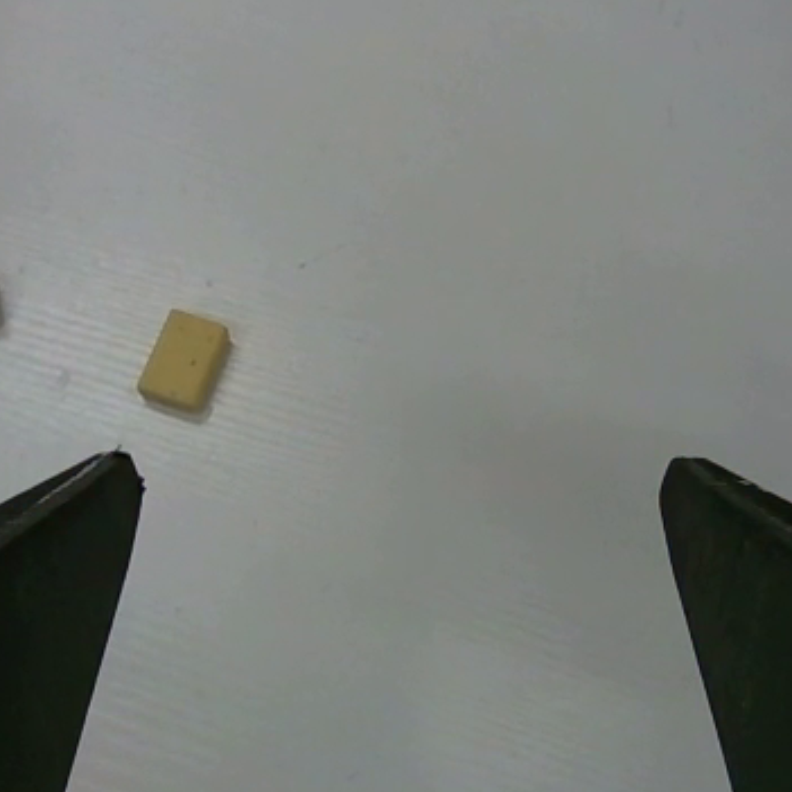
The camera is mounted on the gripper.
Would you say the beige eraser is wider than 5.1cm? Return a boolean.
false
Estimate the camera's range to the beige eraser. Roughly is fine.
31cm, roughly.
